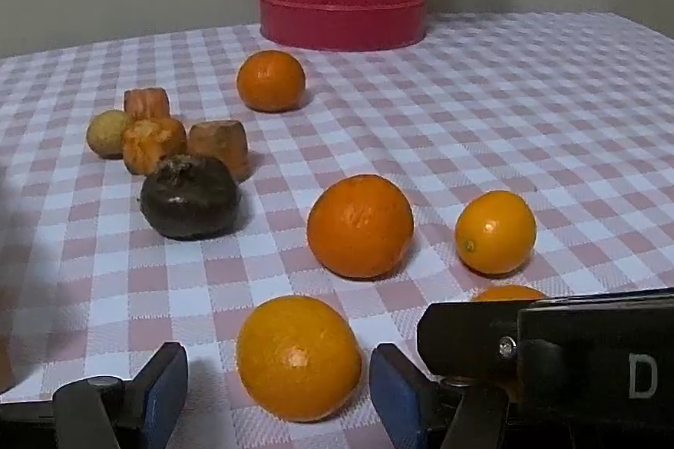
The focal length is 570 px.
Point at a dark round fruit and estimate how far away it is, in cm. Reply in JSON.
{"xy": [191, 195], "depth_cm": 22.8}
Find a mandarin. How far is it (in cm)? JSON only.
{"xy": [361, 226], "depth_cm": 19.7}
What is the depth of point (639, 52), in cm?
47.7
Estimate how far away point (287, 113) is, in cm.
35.2
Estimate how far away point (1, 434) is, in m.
0.089
